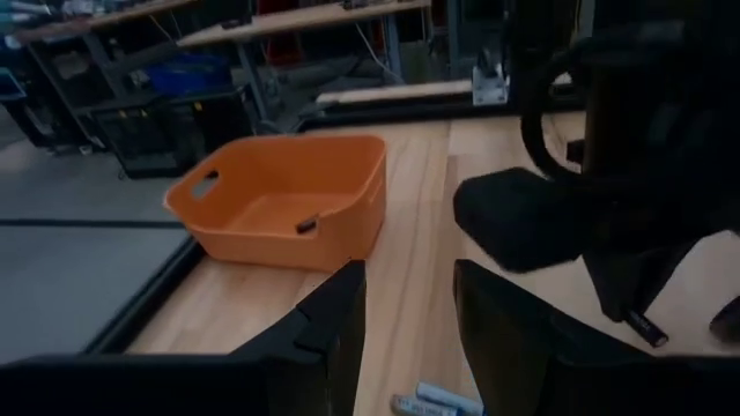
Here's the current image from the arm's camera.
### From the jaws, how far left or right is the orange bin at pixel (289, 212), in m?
left: 0.109m

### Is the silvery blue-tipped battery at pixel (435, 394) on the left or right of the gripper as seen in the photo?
right

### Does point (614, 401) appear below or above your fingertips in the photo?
below

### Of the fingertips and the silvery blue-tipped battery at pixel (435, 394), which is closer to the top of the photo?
the fingertips

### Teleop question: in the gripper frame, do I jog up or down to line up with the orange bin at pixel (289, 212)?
down

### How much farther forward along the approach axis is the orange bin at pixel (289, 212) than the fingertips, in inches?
roughly 12.5in

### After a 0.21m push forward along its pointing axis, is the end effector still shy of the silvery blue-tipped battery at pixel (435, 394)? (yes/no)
no

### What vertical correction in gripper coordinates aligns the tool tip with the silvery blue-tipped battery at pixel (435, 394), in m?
down: 0.131m

